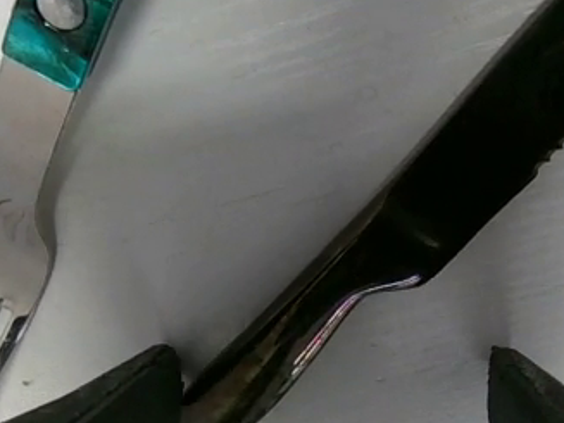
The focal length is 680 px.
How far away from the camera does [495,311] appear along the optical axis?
13.6 centimetres

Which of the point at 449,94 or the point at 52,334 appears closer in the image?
the point at 449,94

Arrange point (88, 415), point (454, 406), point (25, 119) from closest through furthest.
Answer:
1. point (88, 415)
2. point (25, 119)
3. point (454, 406)

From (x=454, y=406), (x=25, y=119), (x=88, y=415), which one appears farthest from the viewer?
(x=454, y=406)

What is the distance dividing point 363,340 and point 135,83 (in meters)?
0.069

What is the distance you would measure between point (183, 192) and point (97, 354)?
4.8cm

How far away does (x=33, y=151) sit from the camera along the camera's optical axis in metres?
0.126

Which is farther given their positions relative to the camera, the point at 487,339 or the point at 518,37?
the point at 487,339

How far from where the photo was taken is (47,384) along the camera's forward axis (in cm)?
15.9

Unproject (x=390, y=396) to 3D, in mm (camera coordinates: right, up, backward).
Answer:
(25, -42, -151)

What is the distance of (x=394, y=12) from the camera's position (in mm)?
109

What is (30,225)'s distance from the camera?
0.135 m

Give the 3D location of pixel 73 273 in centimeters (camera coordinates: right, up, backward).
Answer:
(-4.2, -1.3, -14.2)

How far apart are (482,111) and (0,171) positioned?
86mm

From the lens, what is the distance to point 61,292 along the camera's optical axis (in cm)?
14.5

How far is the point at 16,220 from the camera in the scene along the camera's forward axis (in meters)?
0.135

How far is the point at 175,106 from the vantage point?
4.79 inches

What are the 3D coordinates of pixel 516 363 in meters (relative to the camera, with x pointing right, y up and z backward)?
(0.044, -0.029, -0.123)

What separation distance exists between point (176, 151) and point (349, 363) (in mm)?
59

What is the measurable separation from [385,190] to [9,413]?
10.7cm

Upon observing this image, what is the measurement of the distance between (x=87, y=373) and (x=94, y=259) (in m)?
0.032

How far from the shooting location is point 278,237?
132mm
